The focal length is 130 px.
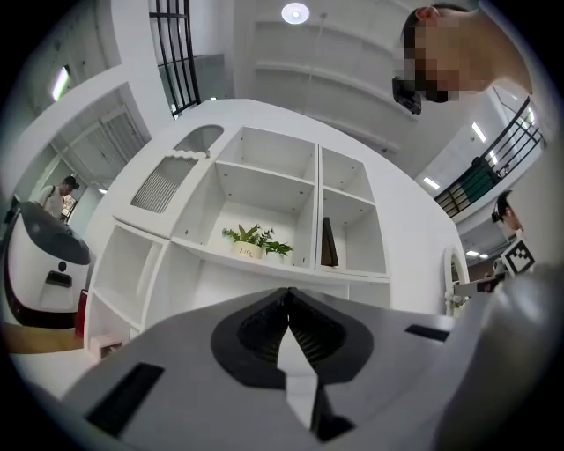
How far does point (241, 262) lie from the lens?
0.343 m

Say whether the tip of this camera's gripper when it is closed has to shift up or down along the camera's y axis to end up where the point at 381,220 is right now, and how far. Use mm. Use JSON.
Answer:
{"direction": "up", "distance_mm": 66}

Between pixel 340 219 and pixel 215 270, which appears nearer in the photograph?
pixel 215 270

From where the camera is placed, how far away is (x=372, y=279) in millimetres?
355

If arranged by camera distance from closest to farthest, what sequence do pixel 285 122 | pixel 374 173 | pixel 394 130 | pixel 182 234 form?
pixel 182 234 → pixel 374 173 → pixel 285 122 → pixel 394 130

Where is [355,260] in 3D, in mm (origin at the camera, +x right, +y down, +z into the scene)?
(322, 167, 556)

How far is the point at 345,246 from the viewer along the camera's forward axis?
0.659 metres

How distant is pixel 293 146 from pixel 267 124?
0.855 m

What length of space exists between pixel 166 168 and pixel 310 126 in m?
1.484

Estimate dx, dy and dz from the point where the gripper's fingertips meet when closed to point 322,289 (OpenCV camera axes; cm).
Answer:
(16.3, 25.1, 45.8)

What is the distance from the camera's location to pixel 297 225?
611 millimetres

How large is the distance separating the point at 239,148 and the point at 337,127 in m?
4.377

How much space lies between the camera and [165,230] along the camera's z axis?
288mm

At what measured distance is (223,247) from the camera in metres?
0.541

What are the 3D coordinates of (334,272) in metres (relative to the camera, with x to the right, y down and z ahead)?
(0.137, 0.136, 0.344)

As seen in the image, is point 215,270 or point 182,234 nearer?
point 182,234

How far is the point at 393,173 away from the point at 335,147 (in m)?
0.702

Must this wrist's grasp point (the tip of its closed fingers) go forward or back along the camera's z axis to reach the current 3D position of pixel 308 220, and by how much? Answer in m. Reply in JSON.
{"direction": "forward", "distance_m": 0.340}

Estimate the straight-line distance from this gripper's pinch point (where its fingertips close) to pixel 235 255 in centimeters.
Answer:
24.4

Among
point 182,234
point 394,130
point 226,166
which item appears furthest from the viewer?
point 394,130

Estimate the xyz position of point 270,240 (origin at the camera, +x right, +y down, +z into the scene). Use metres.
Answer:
(-0.062, 0.071, 0.543)

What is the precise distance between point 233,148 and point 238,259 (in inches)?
20.69

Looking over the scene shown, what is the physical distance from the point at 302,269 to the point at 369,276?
223 millimetres

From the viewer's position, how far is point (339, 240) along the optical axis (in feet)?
2.189

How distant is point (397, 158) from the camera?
143.26 inches

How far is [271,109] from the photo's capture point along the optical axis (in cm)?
146.7
